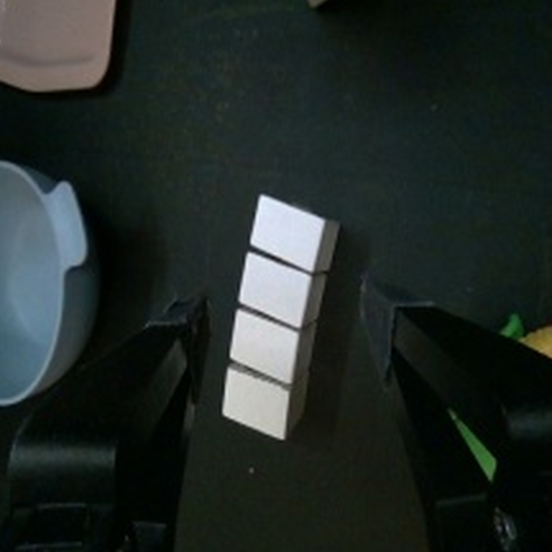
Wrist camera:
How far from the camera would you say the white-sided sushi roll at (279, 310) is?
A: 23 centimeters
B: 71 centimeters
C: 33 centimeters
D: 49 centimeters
A: 23 centimeters
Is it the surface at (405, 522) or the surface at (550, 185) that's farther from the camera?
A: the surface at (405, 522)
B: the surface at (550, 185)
A: the surface at (405, 522)
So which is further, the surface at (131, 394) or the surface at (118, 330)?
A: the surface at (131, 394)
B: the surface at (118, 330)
B: the surface at (118, 330)
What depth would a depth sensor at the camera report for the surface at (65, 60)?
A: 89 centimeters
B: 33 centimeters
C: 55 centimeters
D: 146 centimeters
B: 33 centimeters
